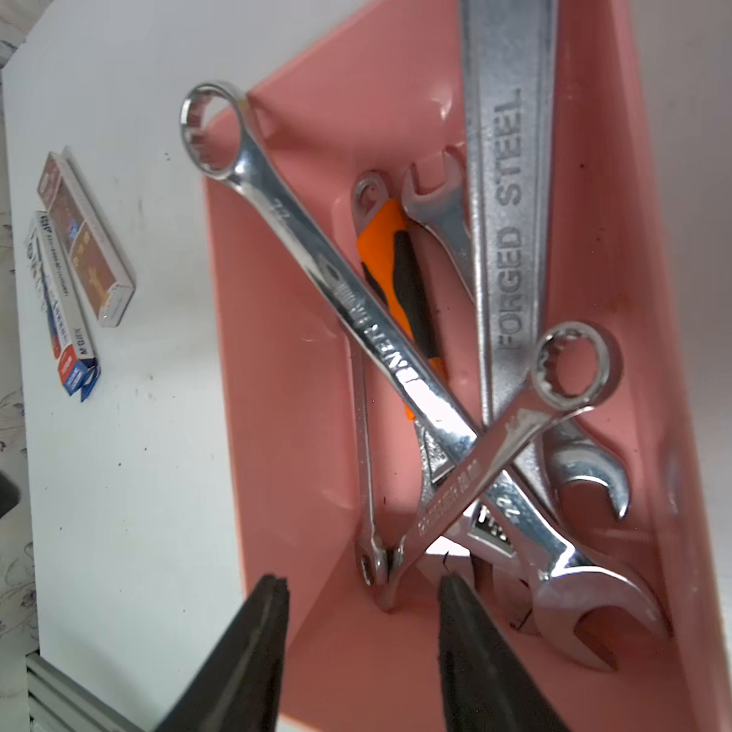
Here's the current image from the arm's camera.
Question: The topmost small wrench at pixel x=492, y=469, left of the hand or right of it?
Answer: Right

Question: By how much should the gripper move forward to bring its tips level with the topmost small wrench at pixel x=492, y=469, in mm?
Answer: About 46 millimetres

